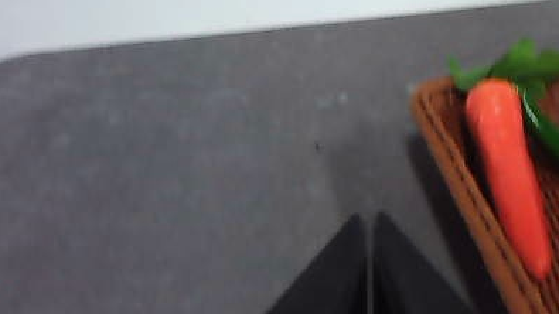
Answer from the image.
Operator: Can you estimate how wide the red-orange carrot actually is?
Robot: around 3 centimeters
